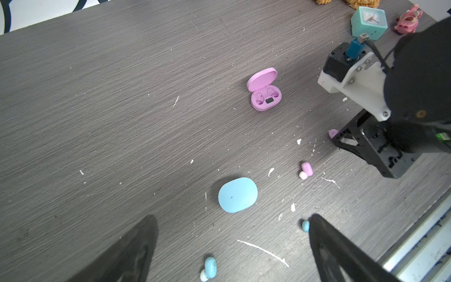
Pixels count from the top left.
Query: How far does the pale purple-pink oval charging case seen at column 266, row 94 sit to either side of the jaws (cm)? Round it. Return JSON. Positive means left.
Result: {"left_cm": -7}
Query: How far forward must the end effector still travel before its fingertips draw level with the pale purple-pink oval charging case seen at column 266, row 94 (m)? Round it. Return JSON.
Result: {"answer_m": 0.23}
